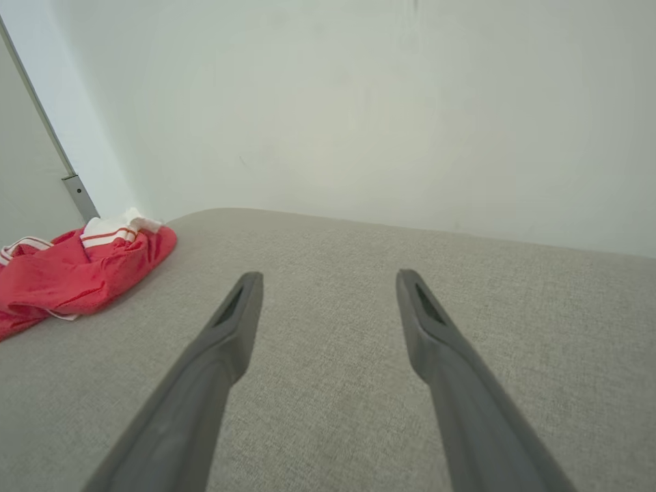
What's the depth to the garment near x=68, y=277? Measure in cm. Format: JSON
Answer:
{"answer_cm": 34.5}
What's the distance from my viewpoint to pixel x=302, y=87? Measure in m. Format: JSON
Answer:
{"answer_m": 0.589}
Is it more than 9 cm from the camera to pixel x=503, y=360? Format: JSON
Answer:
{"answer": true}
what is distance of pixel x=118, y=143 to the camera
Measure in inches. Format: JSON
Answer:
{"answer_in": 39.7}
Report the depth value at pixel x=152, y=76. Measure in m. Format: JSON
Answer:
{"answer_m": 0.793}
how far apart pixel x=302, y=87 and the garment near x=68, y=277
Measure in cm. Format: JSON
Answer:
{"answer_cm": 44.6}
